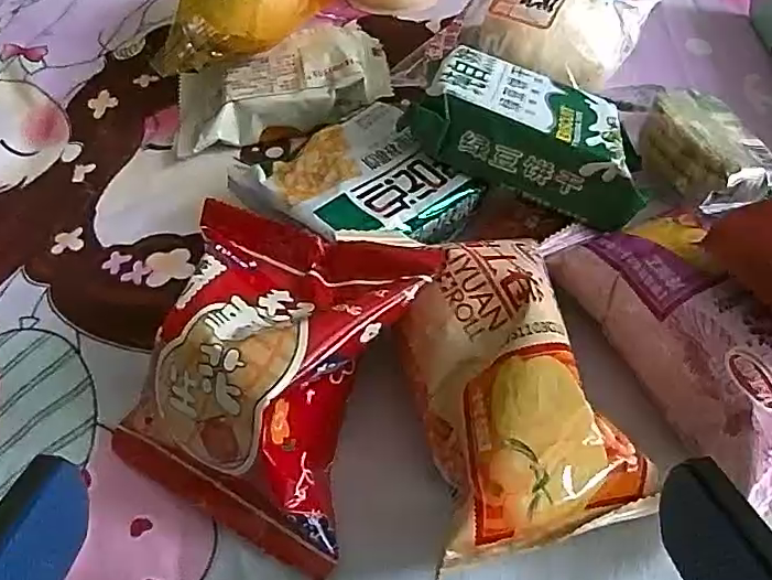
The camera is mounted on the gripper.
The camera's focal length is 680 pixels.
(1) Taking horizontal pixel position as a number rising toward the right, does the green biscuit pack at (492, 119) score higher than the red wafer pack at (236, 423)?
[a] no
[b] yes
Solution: b
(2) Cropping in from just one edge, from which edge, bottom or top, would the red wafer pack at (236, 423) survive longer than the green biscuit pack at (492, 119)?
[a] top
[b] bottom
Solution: a
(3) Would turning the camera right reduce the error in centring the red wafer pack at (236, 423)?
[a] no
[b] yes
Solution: a
